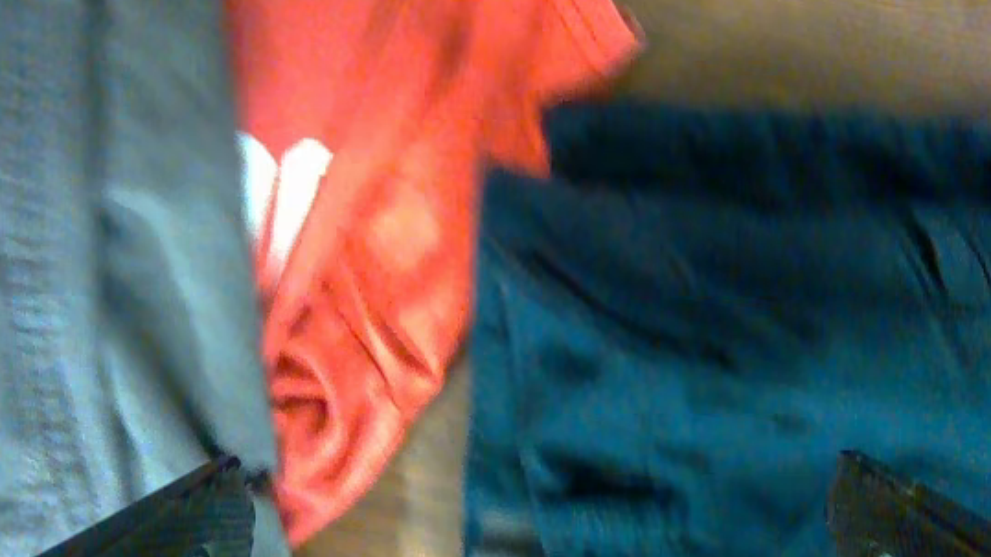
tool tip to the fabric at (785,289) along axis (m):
0.099
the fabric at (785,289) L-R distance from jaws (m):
right 0.078
